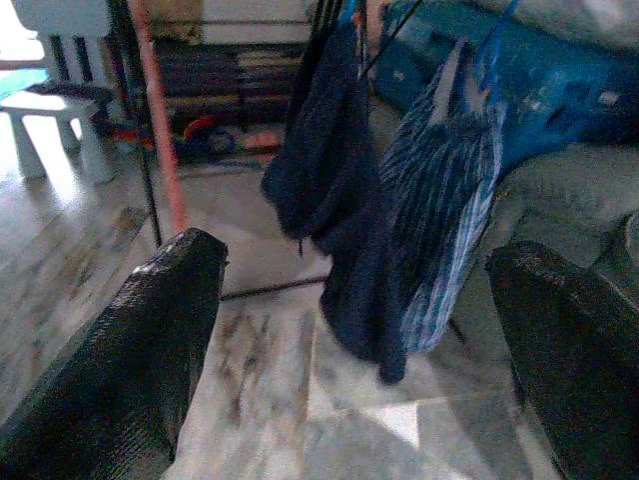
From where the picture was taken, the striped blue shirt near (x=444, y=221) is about 45.5 cm away.
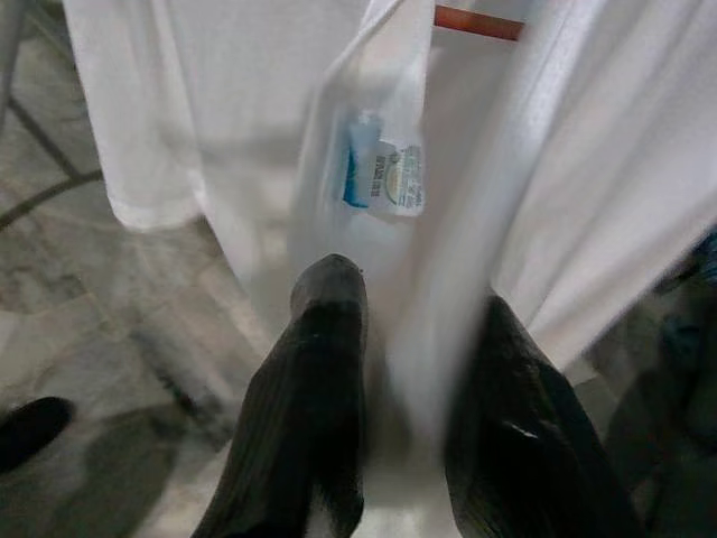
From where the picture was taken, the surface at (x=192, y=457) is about 69.5 cm away.
